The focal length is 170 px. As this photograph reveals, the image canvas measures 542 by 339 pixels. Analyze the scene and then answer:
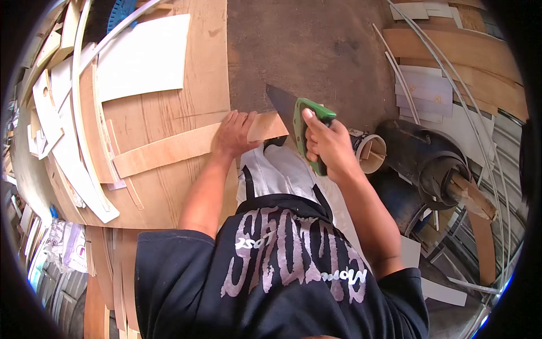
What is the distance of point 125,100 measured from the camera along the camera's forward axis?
1.302 ft

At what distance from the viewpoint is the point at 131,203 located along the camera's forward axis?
1.719 ft

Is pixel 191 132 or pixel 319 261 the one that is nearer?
pixel 319 261

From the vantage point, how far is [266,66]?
1113mm

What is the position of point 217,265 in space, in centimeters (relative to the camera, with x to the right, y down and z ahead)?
(-7.7, 15.4, 22.0)

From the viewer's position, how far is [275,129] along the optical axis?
0.549 metres

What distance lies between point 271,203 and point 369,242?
0.894 feet

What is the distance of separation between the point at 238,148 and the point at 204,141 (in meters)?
0.115

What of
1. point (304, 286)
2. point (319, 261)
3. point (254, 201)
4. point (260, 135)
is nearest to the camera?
point (304, 286)

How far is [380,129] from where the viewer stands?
1493 millimetres

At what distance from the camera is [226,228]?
12.59 inches

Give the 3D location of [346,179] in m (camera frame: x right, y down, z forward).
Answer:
(0.123, 0.026, 0.259)

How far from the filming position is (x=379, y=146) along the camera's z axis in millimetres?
1119

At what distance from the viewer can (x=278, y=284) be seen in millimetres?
182

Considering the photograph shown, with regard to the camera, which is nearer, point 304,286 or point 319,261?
point 304,286

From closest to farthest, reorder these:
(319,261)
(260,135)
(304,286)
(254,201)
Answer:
(304,286) → (319,261) → (254,201) → (260,135)

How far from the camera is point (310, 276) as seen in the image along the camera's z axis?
17.7 centimetres

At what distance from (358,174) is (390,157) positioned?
150.8 cm

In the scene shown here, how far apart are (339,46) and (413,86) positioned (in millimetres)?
874

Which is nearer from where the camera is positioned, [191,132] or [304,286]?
[304,286]

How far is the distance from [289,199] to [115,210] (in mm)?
694

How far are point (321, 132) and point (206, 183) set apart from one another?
255mm

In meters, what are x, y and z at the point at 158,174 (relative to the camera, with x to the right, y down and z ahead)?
(-0.387, 0.041, 0.519)
